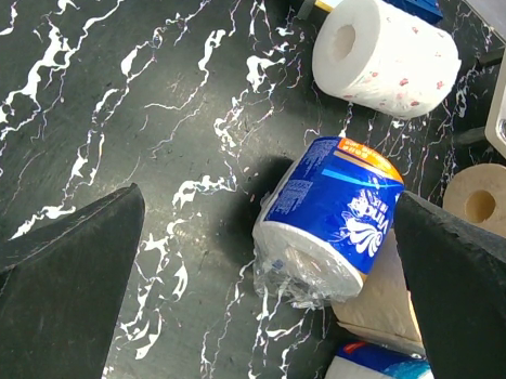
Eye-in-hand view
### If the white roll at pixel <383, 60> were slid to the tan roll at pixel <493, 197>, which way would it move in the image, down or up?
Down

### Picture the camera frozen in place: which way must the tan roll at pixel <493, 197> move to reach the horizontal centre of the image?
Left

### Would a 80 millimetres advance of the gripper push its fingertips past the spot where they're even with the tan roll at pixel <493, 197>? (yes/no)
No

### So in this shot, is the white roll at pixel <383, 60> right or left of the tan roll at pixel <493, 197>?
Left

